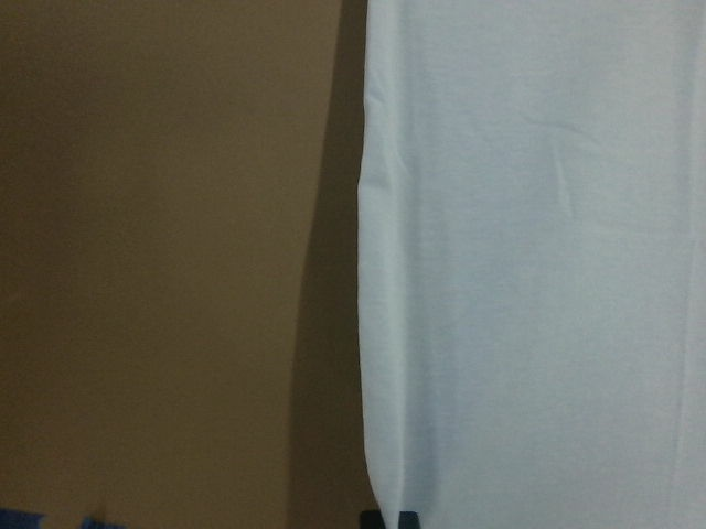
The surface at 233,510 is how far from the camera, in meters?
Roughly 0.179 m from the viewpoint.
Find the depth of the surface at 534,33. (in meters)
About 0.201 m.
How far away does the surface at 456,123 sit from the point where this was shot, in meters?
Roughly 0.196 m from the viewpoint.
